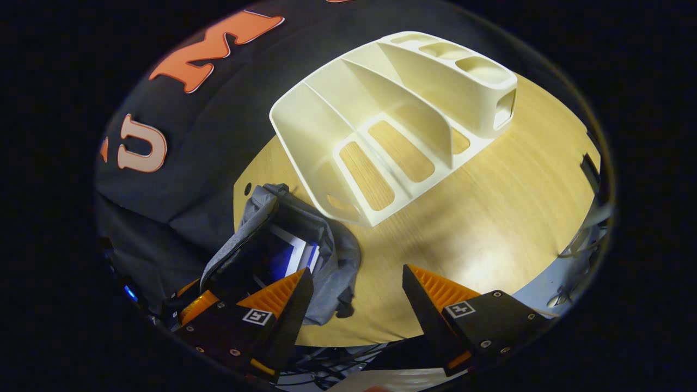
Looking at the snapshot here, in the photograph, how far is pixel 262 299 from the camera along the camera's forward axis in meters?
0.08

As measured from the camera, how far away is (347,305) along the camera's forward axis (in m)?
0.26

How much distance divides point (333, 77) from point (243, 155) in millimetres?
541

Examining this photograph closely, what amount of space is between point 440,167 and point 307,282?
0.859ft

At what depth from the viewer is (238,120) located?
1.479 ft

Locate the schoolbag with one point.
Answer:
[337, 256]

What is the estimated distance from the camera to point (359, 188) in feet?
1.05

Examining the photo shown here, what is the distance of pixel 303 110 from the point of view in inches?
10.44

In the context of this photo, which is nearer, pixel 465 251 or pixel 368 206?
pixel 465 251

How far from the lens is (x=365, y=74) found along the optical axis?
20.5cm

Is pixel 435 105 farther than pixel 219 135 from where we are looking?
No

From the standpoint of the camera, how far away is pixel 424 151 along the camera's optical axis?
0.896 ft

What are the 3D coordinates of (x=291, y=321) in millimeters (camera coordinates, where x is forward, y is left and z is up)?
(76, 35, -83)

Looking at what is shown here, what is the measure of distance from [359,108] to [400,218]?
0.25 meters

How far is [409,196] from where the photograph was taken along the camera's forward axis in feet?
0.88

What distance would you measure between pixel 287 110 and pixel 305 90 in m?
0.05

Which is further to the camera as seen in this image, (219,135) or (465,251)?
(219,135)

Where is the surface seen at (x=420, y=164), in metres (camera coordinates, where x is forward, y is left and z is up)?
(0.271, -0.120, 0.069)
